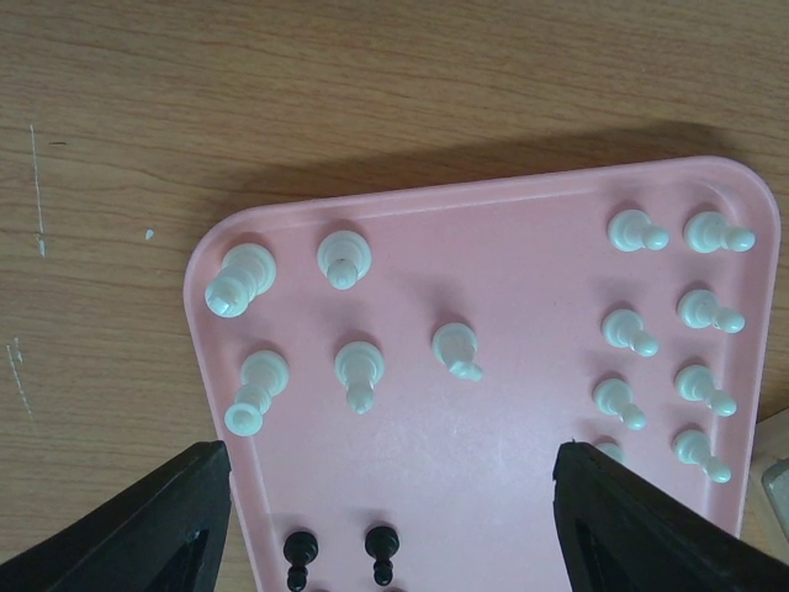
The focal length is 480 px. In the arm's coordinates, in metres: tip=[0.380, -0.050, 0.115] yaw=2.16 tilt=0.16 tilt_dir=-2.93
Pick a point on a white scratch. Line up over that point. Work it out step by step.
White scratch: pixel (42, 247)
Spot straight below the gripper: (378, 316)
Offset right in the picture ~ -0.125 m
Offset up in the picture ~ 0.028 m
Picture right, in the arm's axes = (cos(yaw), sin(yaw)) = (cos(2.16), sin(2.16)) = (-0.556, 0.831)
Picture up, in the arm's axes = (-sin(yaw), cos(yaw)) = (-0.831, -0.556)
Move = offset right * picture right + offset up * picture up = -0.125 * (-0.556, 0.831) + 0.028 * (-0.831, -0.556) = (0.046, -0.119) m
Target = tip + move = (0.380, -0.050) + (0.046, -0.119) = (0.426, -0.169) m
Length of the move = sqrt(0.046**2 + (-0.119)**2) = 0.128 m
Lined up before the move (within 0.02 m)? 0.128 >= 0.02, so no
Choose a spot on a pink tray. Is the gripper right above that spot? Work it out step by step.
Pink tray: pixel (448, 461)
Spot straight below the gripper: (378, 316)
Offset right in the picture ~ 0.030 m
Offset up in the picture ~ -0.068 m
Picture right, in the arm's axes = (cos(yaw), sin(yaw)) = (cos(2.16), sin(2.16)) = (-0.556, 0.831)
Picture up, in the arm's axes = (-sin(yaw), cos(yaw)) = (-0.831, -0.556)
Move = offset right * picture right + offset up * picture up = 0.030 * (-0.556, 0.831) + (-0.068) * (-0.831, -0.556) = (0.040, 0.063) m
Target = tip + move = (0.380, -0.050) + (0.040, 0.063) = (0.420, 0.013) m
Length of the move = sqrt(0.040**2 + 0.063**2) = 0.075 m
Lined up (within 0.02 m)? 0.075 >= 0.02, so no
